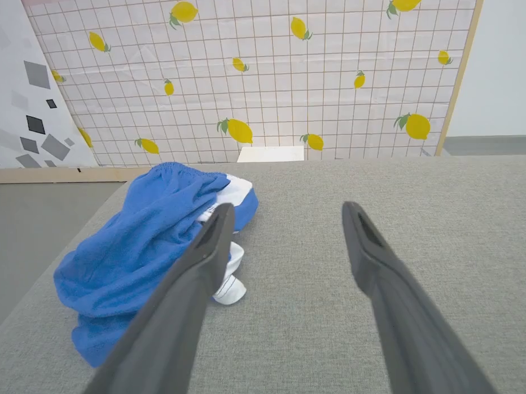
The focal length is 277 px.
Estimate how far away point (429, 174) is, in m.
0.391
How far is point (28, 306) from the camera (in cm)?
27.1
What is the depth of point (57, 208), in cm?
102.4
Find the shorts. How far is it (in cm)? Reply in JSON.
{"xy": [142, 253], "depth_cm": 22.9}
